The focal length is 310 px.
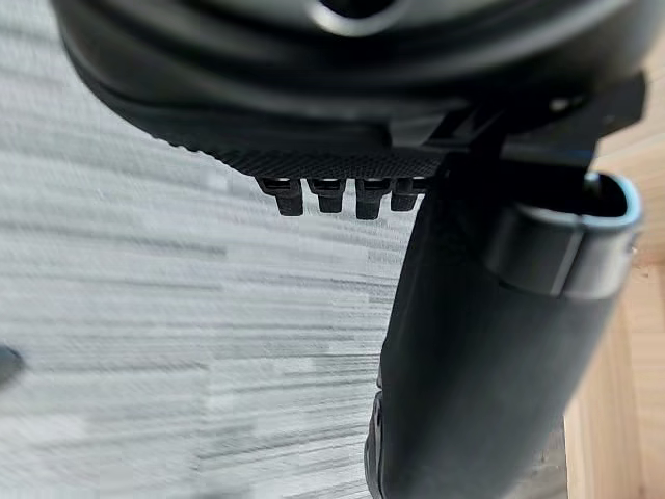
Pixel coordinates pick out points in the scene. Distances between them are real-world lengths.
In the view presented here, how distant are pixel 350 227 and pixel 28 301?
58.2 cm

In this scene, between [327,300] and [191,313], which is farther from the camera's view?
[327,300]

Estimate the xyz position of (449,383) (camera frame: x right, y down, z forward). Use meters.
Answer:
(0.016, 0.019, 0.049)

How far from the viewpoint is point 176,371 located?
529 mm

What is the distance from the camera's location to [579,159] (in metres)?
0.047

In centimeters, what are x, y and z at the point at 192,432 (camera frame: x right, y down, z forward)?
(-25.9, 28.6, 52.8)

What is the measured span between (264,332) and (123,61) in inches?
23.92

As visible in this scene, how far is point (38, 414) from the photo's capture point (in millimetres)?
437

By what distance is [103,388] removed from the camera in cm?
47.9

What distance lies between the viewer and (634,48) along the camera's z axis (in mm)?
40

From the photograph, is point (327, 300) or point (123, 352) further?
point (327, 300)

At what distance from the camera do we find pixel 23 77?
1.583 ft

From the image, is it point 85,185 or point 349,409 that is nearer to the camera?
point 85,185

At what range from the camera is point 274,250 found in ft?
2.126

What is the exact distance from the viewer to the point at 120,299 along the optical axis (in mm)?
506

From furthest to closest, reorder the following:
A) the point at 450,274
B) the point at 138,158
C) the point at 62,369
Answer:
the point at 138,158, the point at 62,369, the point at 450,274

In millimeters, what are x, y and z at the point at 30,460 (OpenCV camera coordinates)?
(-442, 275, 423)

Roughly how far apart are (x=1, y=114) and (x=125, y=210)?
21.8 cm

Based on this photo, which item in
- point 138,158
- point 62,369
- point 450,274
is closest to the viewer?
point 450,274

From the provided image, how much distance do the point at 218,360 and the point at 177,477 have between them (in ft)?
0.622

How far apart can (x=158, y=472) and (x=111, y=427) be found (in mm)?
103

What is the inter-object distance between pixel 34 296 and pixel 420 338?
62.2cm

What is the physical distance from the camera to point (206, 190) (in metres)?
0.596
